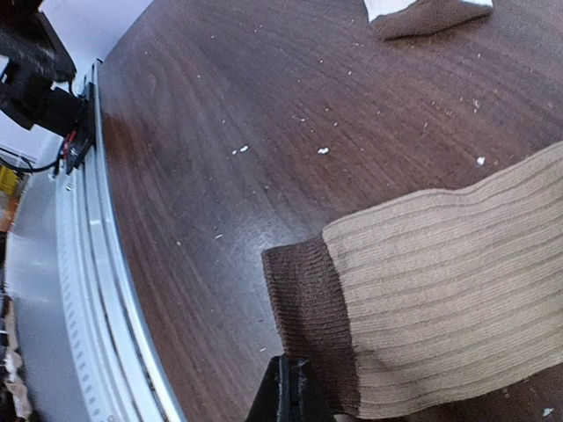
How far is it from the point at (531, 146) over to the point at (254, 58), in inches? 6.9 inches
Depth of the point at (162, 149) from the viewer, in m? 0.216 meters
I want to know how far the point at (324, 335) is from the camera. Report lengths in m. 0.107 meters
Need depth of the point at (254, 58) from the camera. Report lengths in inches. 7.5 inches
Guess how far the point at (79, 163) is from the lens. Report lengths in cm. 31.6 centimeters
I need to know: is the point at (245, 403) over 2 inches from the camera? yes
